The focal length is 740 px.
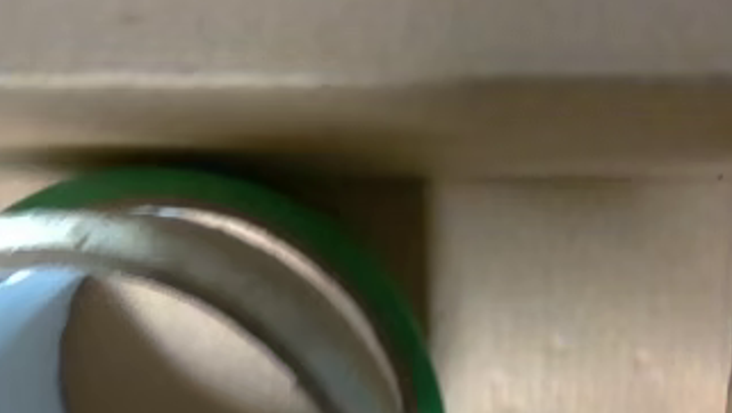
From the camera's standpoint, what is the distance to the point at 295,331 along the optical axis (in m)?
0.084

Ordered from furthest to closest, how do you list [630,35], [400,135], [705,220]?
[705,220] → [400,135] → [630,35]

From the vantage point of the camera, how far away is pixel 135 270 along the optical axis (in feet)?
0.275

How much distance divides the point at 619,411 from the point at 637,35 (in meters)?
0.113

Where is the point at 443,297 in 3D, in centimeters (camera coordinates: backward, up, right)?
(-15.8, -2.0, 1.6)

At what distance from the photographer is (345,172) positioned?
14.9 centimetres

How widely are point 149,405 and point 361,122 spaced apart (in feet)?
0.338

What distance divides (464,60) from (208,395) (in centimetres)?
11.7

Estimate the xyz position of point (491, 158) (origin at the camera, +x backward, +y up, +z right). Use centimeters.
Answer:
(-12.5, 0.8, 2.1)

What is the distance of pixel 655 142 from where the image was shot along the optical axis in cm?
10.4

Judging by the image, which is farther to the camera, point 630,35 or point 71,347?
point 71,347

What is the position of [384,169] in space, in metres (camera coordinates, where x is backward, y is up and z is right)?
(-0.144, 0.007, 0.003)

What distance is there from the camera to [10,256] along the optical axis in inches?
3.32

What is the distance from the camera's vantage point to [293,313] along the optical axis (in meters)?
0.085

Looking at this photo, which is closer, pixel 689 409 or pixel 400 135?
pixel 400 135

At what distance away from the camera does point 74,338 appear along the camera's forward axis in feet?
0.526

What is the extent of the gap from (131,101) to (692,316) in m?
0.128

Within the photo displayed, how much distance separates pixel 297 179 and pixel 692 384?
0.094 m

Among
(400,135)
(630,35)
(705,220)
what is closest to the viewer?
(630,35)

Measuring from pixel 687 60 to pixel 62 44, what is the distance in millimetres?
55

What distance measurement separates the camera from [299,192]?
6.19 inches

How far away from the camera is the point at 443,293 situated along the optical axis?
15.8cm

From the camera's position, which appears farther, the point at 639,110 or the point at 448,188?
the point at 448,188
